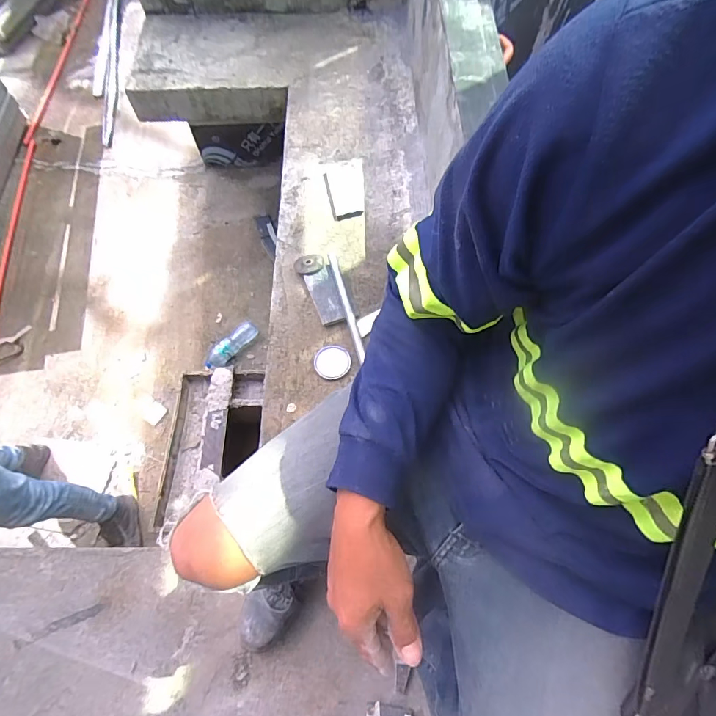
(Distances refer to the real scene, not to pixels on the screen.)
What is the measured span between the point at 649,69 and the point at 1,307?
103.27 inches

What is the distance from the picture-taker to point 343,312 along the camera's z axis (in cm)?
112.0

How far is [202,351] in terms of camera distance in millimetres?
1902

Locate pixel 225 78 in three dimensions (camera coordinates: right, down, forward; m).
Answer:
(-0.487, -1.029, 1.555)

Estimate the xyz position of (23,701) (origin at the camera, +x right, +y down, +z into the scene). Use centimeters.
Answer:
(-62.9, 64.6, 79.5)

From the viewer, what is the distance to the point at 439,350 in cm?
41.7

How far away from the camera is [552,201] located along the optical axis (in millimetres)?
204

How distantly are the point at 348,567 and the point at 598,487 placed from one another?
219 millimetres

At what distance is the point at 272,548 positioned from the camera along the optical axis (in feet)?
1.404

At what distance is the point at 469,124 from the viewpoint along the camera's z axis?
2.882 feet

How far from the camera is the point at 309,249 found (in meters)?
1.226

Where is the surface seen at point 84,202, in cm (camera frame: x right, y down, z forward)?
(-149.8, -85.4, 231.9)

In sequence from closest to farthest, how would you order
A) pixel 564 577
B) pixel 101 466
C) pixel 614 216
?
1. pixel 614 216
2. pixel 564 577
3. pixel 101 466

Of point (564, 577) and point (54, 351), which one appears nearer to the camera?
point (564, 577)

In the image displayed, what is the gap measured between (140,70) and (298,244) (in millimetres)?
1061

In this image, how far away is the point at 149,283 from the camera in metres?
2.097

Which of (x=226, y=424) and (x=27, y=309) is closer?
(x=226, y=424)

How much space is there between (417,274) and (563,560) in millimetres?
295

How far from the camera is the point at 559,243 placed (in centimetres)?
21.4

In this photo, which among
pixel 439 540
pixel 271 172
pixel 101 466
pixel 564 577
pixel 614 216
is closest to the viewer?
pixel 614 216

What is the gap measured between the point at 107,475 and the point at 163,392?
0.376 m

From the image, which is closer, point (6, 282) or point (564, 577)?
point (564, 577)

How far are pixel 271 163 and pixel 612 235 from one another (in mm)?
2413
